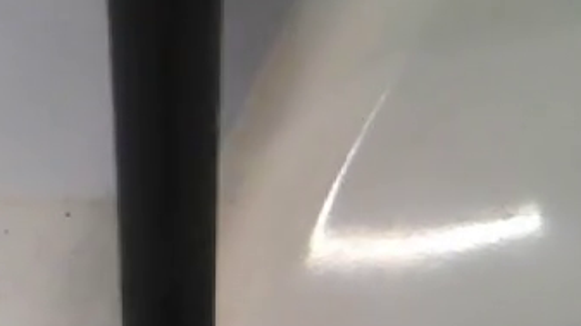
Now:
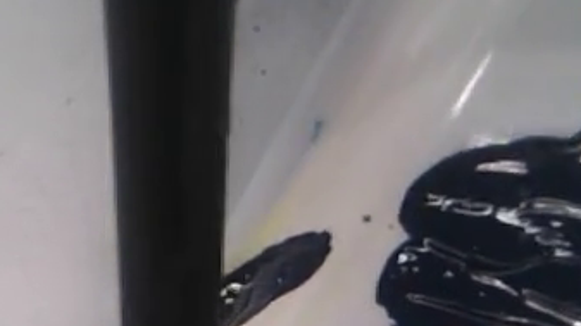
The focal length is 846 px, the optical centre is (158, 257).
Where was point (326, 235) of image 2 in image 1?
out of view
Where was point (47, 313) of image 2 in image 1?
out of view
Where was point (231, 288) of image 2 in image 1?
out of view
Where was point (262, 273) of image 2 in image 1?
out of view
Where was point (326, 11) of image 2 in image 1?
[119, 323]
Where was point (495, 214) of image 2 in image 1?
out of view
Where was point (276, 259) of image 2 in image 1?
out of view
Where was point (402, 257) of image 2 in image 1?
out of view
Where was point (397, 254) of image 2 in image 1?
out of view
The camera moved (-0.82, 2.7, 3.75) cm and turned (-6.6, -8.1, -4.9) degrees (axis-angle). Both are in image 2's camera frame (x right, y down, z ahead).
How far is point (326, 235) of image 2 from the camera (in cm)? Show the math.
Same point in image 1: out of view, so can't triangulate
Depth ≈ 13.0 cm
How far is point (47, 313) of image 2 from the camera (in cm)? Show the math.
Same point in image 1: out of view, so can't triangulate
Depth ≈ 15.7 cm
